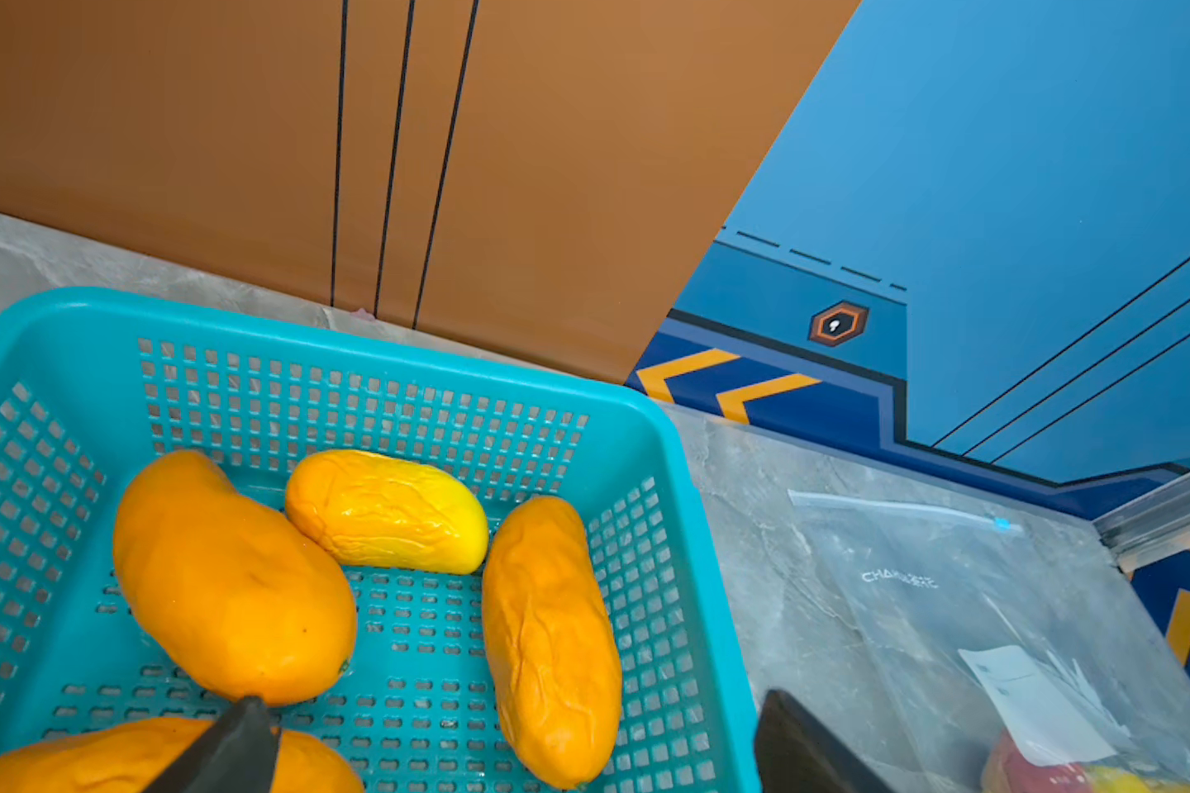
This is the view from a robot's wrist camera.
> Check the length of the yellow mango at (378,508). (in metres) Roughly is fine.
approximately 0.11 metres
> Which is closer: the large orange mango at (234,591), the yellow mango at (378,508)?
the large orange mango
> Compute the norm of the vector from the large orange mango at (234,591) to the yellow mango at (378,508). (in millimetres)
approximately 80 millimetres
